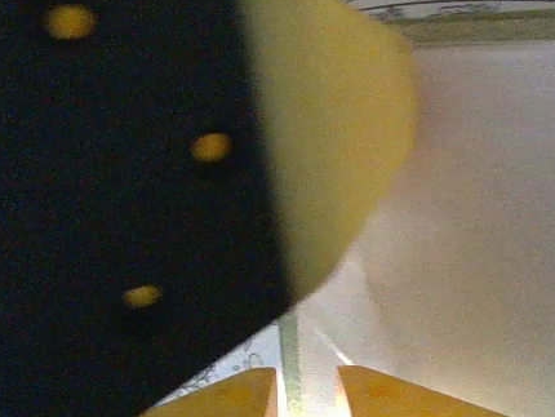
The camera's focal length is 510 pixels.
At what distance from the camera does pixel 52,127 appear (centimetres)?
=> 4.3 centimetres
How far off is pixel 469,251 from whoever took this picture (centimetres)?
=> 10.3 centimetres
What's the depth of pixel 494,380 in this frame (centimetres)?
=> 10.3 centimetres
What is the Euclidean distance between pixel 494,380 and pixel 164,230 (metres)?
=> 0.085 metres
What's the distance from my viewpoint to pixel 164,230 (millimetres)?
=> 48 millimetres
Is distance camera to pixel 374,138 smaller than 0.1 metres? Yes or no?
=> Yes
